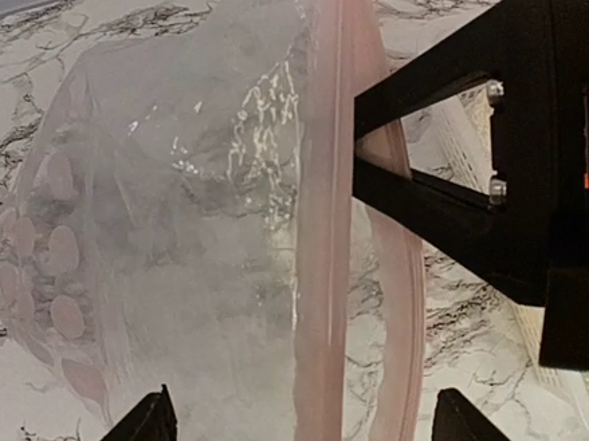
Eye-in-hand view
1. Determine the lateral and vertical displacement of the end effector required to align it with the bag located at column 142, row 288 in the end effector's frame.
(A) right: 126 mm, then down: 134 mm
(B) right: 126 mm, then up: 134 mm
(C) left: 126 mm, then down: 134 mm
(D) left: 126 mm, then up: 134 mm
(C) left: 126 mm, then down: 134 mm
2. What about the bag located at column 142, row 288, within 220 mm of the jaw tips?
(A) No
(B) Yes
(A) No
